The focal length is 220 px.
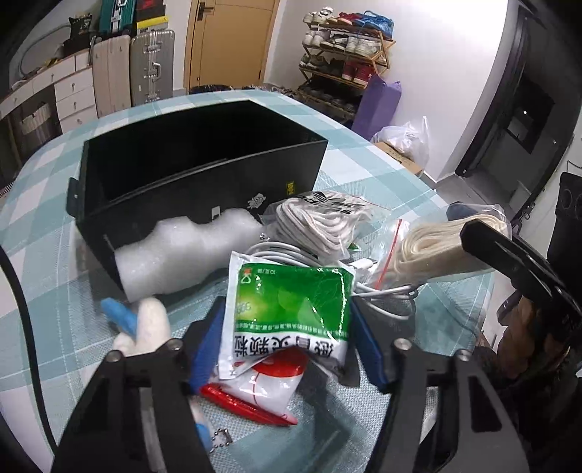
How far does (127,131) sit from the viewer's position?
0.134 meters

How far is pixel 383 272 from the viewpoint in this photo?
0.145 metres

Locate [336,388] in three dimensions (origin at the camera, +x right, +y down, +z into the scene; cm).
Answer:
(2.9, 9.1, 11.5)

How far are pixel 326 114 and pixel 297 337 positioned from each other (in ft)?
5.810

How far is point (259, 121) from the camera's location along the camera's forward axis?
19.8 cm

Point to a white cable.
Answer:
[363,269]

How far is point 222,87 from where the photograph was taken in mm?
1053

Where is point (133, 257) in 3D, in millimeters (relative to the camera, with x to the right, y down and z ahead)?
(-77, 7, 91)

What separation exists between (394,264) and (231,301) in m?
0.106

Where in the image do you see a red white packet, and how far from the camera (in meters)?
(247, 404), 0.090 meters

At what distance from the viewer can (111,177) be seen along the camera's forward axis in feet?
0.485

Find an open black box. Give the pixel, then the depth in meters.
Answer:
(196, 174), 0.106 meters

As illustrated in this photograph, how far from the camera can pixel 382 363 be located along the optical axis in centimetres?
6.8

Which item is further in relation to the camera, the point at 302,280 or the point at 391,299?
the point at 391,299

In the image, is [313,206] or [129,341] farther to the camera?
[313,206]

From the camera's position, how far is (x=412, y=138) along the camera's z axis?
1096 mm

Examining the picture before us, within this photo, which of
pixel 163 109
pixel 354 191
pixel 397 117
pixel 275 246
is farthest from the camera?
pixel 397 117

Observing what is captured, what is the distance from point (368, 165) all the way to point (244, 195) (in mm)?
246

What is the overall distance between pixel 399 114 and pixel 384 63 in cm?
38.1

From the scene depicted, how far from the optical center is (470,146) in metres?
1.318
